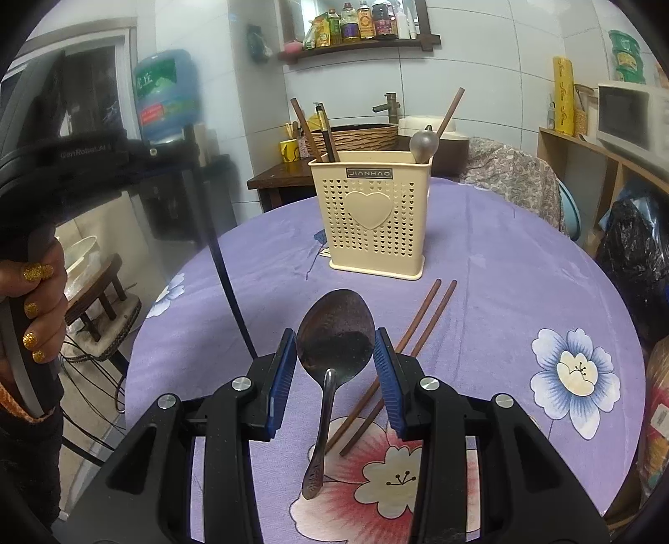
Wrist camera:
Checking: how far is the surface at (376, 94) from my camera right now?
100.2 cm
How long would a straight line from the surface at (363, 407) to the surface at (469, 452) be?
10.3 cm
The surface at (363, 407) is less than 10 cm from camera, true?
no
